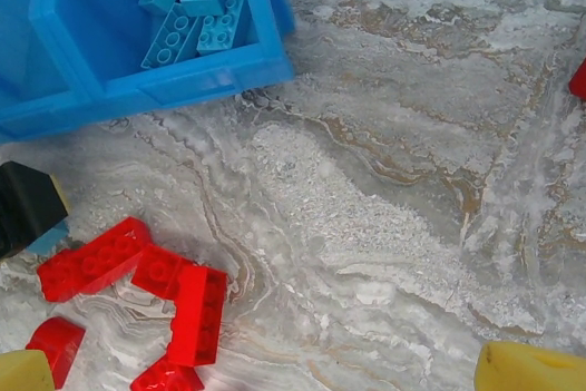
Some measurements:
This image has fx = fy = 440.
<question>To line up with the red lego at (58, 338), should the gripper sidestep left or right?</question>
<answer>left</answer>
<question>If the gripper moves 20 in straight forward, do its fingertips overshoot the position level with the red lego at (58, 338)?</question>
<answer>yes</answer>
